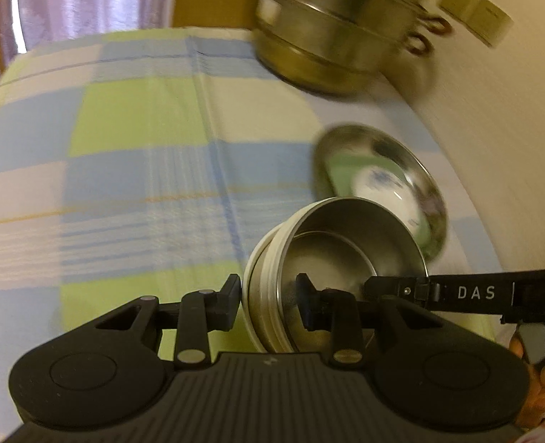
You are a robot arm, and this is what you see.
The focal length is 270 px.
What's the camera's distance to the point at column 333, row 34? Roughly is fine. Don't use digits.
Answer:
thirty-one centimetres
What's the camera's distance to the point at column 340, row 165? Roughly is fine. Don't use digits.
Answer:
thirty-four centimetres
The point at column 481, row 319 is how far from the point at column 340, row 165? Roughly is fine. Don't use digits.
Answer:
thirty-three centimetres
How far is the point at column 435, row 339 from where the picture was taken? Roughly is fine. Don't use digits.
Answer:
six centimetres
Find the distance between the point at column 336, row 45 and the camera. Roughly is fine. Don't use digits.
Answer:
thirty-three centimetres
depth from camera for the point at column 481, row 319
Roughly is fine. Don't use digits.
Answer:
thirty centimetres
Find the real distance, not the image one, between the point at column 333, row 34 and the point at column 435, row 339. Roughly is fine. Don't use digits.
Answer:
thirty-nine centimetres
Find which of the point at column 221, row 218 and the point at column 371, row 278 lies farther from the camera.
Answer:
the point at column 221, row 218
